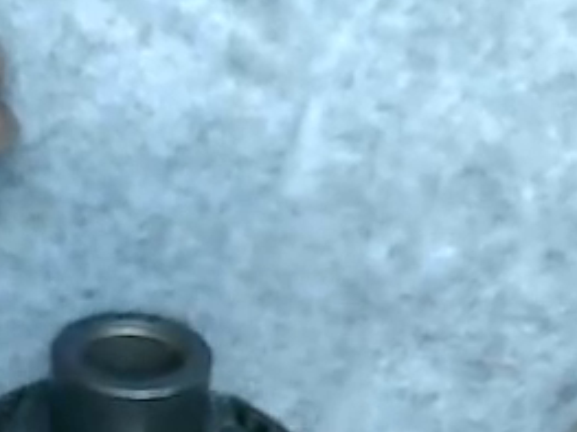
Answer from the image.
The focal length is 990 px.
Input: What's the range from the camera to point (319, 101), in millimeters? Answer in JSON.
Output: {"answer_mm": 107}
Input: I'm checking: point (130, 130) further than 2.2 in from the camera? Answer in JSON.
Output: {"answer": true}
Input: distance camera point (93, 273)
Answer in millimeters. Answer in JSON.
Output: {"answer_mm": 112}
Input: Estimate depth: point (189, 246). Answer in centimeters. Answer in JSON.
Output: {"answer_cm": 11.2}
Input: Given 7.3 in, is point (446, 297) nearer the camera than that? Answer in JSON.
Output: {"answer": true}
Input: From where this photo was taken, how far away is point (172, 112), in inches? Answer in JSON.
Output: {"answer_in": 4.2}
